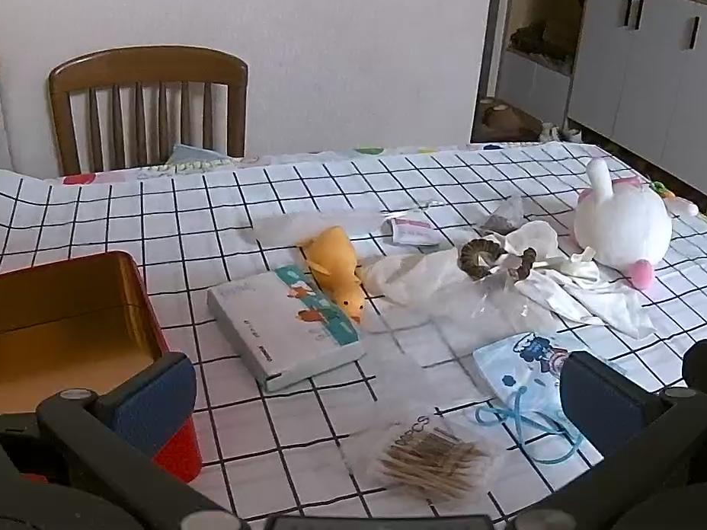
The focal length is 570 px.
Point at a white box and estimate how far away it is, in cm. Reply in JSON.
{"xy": [285, 327], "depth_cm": 42.3}
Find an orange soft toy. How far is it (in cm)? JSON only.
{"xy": [331, 254], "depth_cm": 50.4}
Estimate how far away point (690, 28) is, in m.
2.110
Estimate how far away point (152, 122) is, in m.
1.225
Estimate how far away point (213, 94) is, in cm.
120.9
